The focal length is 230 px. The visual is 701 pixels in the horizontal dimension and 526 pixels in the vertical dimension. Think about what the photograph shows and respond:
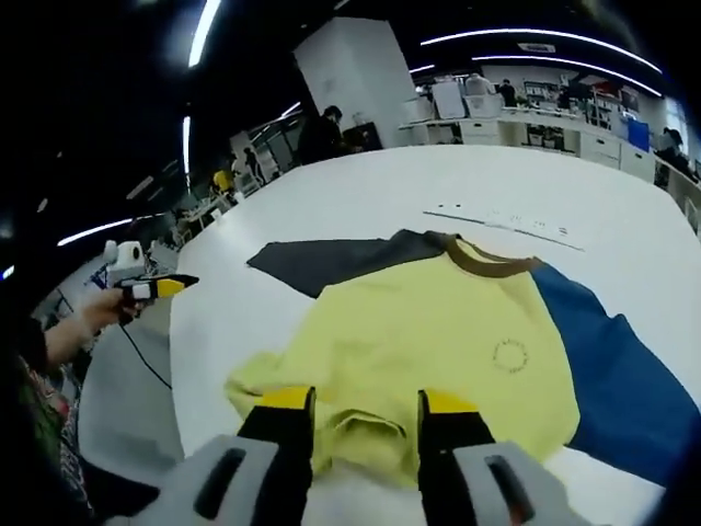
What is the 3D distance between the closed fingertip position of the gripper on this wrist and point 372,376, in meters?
0.08

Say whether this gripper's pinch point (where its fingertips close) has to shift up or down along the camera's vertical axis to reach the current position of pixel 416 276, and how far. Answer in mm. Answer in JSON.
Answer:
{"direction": "up", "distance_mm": 61}

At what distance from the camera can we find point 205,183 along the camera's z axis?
3.99m

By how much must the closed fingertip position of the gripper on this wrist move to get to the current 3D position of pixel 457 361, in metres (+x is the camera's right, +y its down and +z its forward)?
(0.072, 0.015, 0.055)

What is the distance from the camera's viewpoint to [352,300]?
0.925 ft

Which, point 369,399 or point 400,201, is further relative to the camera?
point 400,201

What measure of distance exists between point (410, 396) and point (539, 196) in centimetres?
43.9

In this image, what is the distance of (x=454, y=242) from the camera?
0.947 feet

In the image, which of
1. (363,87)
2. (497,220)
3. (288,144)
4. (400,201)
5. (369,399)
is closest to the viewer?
(369,399)

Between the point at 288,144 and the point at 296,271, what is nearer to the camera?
the point at 296,271

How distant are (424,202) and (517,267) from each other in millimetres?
272

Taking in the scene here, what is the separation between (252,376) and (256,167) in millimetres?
5434

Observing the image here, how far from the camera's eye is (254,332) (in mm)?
308

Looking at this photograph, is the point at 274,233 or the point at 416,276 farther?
the point at 274,233

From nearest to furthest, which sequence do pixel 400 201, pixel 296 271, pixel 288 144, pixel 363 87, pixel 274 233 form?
pixel 296 271, pixel 400 201, pixel 274 233, pixel 363 87, pixel 288 144

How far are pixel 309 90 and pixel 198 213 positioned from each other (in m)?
3.40

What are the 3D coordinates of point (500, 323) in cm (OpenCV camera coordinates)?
(13.2, 4.1, 19.1)

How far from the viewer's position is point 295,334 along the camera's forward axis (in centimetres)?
27.2

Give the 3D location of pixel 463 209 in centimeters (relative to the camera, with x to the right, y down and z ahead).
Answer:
(18.2, -12.8, 37.2)

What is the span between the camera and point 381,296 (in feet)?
0.90

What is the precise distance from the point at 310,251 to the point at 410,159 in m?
0.58

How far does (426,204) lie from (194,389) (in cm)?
53.0

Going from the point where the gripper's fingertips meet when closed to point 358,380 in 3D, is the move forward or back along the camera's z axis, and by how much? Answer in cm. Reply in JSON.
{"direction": "forward", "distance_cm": 7.3}

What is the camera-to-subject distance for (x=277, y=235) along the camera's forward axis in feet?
1.87

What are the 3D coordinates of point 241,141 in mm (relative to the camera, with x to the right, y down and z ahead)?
(-2793, -3224, 4094)

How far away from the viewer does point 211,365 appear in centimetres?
28.4

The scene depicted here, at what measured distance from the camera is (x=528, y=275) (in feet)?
0.67
